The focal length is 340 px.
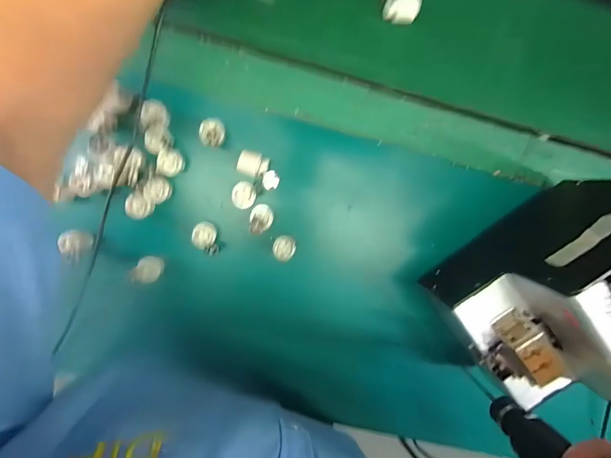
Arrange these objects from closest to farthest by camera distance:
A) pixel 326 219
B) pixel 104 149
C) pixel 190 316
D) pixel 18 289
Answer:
pixel 18 289 < pixel 104 149 < pixel 190 316 < pixel 326 219

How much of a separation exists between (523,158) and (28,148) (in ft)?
1.38

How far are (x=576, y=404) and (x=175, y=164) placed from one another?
54.8 centimetres

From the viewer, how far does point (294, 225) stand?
46.3 cm

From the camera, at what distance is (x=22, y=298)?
0.545 ft

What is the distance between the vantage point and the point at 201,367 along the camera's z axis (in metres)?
0.40

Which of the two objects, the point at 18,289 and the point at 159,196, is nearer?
the point at 18,289

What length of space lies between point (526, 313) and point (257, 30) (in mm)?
363

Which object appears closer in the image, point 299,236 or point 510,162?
point 510,162

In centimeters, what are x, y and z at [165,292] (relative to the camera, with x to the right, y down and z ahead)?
(-15.6, 7.1, 38.3)

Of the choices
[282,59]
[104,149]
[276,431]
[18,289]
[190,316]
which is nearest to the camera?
[18,289]

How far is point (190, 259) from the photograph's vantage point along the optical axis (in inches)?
15.84

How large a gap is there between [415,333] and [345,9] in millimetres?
364

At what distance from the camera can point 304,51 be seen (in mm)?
356

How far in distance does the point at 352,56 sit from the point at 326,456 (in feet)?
1.20

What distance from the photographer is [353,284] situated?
45.5 centimetres

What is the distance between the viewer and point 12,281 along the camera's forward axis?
160 millimetres

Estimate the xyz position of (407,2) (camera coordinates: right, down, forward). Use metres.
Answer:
(0.096, -0.213, 0.327)

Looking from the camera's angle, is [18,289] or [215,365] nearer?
[18,289]

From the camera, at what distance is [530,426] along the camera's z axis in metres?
0.25

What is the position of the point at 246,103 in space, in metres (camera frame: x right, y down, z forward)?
(-0.059, -0.126, 0.345)

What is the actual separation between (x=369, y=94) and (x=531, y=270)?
0.21 metres

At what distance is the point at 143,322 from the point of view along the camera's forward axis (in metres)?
0.36
